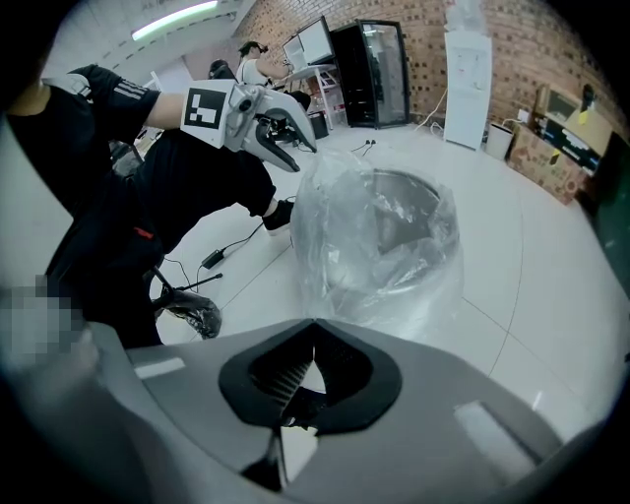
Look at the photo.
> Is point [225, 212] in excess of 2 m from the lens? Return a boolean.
false
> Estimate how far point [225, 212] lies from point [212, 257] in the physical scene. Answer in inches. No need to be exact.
18
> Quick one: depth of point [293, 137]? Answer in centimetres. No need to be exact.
149
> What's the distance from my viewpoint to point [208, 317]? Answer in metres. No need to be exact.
0.44
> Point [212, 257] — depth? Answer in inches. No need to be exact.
26
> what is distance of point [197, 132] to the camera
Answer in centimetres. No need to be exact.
14
